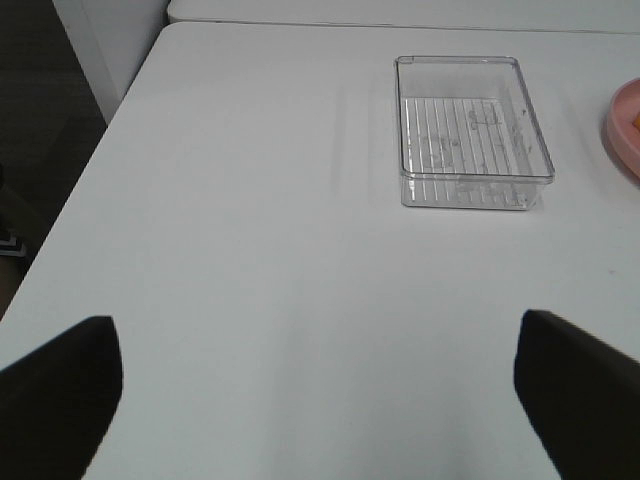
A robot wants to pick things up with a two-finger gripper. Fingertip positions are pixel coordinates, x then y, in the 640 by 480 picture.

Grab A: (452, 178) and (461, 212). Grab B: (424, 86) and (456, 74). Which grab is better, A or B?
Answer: A

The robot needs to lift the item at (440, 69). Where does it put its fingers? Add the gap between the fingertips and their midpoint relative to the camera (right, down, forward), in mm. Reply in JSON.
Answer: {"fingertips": [[383, 148], [409, 143]], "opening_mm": 29, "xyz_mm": [81, -75, 513]}

